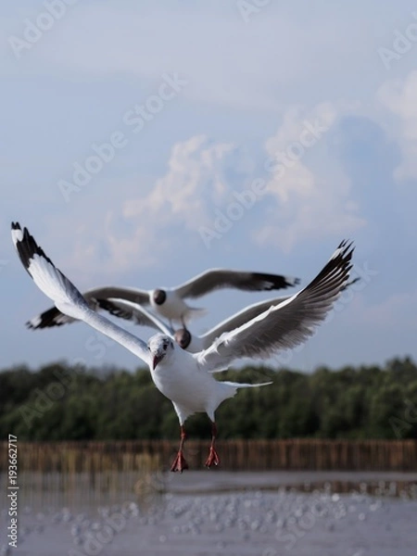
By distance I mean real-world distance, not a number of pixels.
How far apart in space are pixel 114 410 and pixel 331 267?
36930mm

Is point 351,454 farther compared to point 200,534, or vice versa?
point 351,454

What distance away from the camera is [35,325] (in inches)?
503

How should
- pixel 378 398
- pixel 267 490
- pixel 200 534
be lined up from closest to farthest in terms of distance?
pixel 200 534 → pixel 267 490 → pixel 378 398

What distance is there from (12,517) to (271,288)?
1434 centimetres

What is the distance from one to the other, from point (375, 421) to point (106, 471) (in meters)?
9.76

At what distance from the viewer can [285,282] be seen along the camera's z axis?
1386cm

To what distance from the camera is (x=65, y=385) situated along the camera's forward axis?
47.2 metres

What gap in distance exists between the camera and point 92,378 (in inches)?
1917

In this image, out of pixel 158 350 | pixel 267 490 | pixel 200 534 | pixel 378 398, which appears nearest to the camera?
pixel 158 350

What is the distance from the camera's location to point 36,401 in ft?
153

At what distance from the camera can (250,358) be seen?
309 inches

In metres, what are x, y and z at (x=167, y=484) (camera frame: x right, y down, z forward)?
(-1.17, 5.85, 38.09)

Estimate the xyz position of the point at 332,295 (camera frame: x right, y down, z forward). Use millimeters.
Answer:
(651, 90, 7062)

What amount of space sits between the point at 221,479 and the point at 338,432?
4.69 m

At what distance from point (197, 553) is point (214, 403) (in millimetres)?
15723

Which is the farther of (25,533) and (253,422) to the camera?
(253,422)

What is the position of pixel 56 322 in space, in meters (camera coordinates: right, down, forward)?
(-1.44, 0.42, 12.66)

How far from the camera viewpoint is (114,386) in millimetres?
45312

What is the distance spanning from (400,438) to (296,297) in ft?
114

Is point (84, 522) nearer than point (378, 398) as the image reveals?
Yes

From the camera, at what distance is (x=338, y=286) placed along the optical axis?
22.9 feet

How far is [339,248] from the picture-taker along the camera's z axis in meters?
7.04
